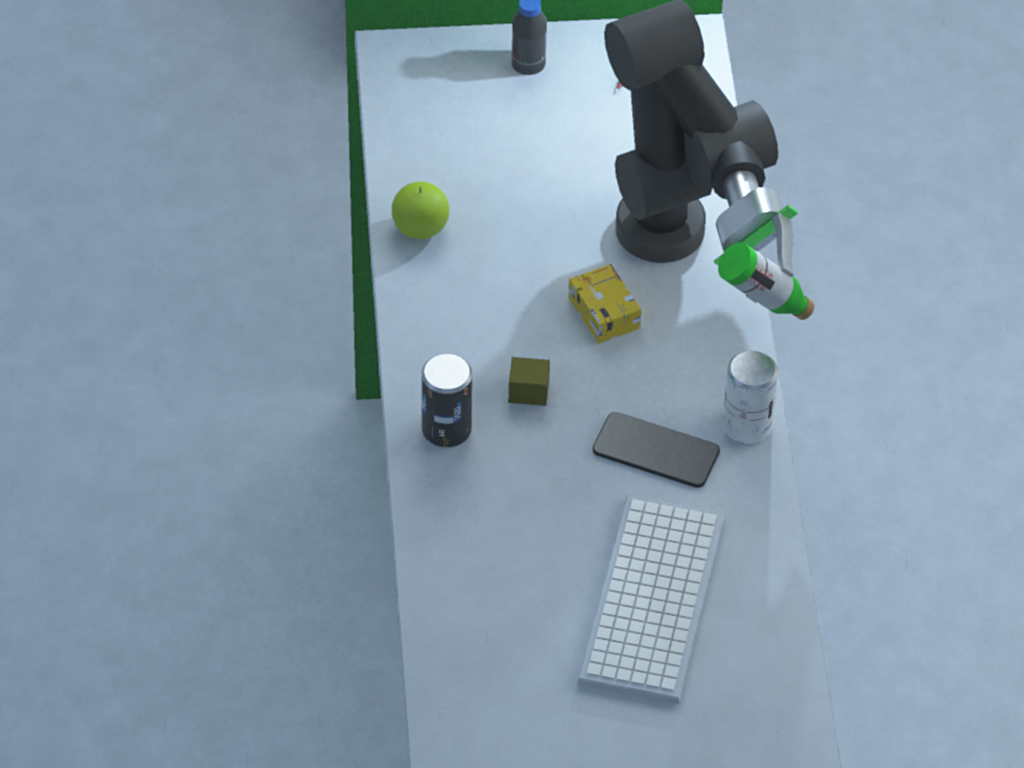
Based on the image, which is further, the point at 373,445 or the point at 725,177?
the point at 373,445

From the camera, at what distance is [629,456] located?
16.799ft

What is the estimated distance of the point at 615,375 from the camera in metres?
5.22

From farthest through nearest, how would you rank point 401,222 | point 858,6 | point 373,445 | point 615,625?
point 858,6 > point 373,445 > point 401,222 > point 615,625

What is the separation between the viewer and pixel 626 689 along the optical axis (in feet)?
16.02

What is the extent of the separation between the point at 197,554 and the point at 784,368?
1.02 metres

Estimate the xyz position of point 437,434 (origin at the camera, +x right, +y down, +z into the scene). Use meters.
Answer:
(-0.098, 0.066, 5.112)

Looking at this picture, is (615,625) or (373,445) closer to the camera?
(615,625)

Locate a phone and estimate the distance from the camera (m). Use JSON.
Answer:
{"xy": [656, 449], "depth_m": 5.128}

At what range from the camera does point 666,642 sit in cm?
492.1

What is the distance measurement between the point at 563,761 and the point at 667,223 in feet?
2.81

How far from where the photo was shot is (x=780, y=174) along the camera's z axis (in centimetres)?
670.4

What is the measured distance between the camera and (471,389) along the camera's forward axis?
5077mm

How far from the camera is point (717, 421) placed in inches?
203.56

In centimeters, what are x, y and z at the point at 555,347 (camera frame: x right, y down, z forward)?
(5.8, -4.9, 524.7)

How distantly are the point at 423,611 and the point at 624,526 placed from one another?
28.8 centimetres

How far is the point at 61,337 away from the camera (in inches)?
253.96

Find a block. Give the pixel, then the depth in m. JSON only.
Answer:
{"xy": [529, 381], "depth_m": 5.152}

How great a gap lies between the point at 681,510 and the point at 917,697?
3.589 feet
